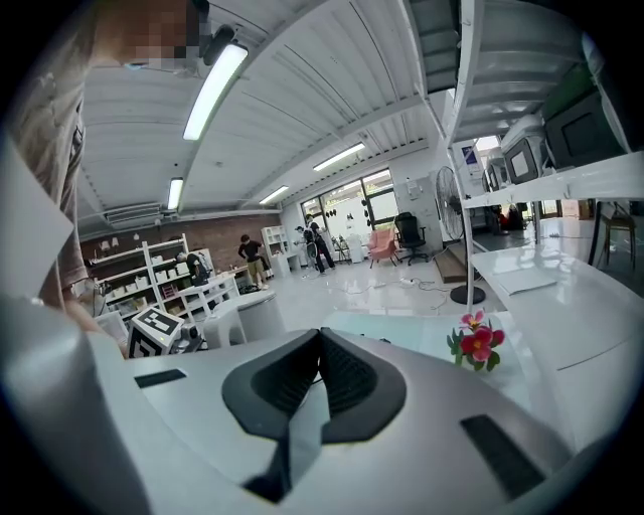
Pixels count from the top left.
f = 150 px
**Would pixel column 412, row 136 be more than 1m from the camera in this shot?**
Yes

**camera-to-pixel column 200, row 231 minus camera-to-pixel column 226, row 162? Answer in m.**
Just about 1.21m.

**how far away is pixel column 403, row 189 from the camera in this shot
Answer in m.**
Maybe 3.33m.

**the depth at pixel column 324, row 297? Answer in m.**
It's 2.68m away.

**How far away from the viewer does pixel column 364, row 239 sit? Answer in m.**
4.60m or so.

